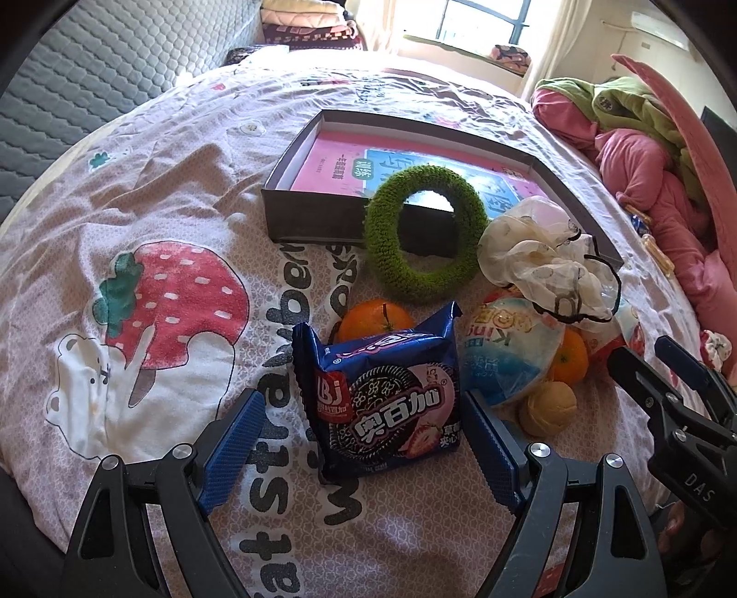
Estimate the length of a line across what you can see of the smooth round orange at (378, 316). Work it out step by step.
Real span: about 3.1 cm
Opposite edges: (340, 324), (405, 311)
Span in pixels = sqrt((405 - 340)^2 + (324 - 311)^2) = 66 px
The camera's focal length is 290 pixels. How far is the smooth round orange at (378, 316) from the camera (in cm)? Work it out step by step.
Depth = focal length * real span / span in pixels = 290 * 3.1 / 66 = 13.6 cm
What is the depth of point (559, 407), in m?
0.112
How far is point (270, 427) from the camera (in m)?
0.113
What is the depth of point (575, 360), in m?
0.131
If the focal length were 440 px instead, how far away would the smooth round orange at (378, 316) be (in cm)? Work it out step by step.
Depth = focal length * real span / span in pixels = 440 * 3.1 / 66 = 20.7 cm
